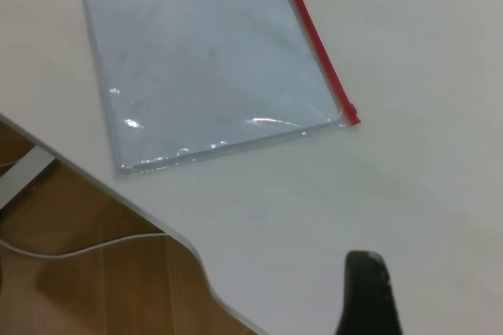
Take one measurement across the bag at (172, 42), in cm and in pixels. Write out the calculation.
True span ~ 23.5 cm
Endpoints: (94, 60), (307, 12)
Span in pixels = sqrt((307 - 94)**2 + (60 - 12)**2) = 218 px
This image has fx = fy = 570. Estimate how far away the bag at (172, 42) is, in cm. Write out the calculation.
Distance = focal length * true span / span in pixels = 570 * 23.5 / 218 = 61.4 cm
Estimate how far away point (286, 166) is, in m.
0.534
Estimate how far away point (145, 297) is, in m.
1.256
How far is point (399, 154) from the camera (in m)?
0.550
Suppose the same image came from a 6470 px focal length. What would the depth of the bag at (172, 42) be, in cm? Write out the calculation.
Distance = focal length * true span / span in pixels = 6470 * 23.5 / 218 = 697.5 cm
